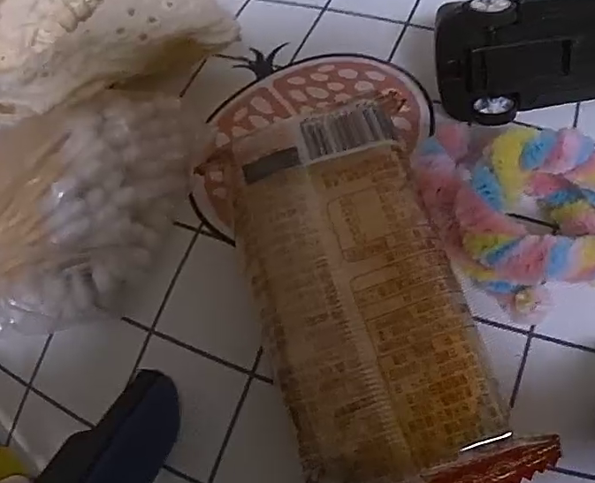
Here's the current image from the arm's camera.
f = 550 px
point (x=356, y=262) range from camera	0.105 m.
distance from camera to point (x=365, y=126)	0.116 m.
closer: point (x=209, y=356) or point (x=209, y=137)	Point (x=209, y=356).
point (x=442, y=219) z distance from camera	0.111 m.
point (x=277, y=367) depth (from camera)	0.103 m.
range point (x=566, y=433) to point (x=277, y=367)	0.065 m.
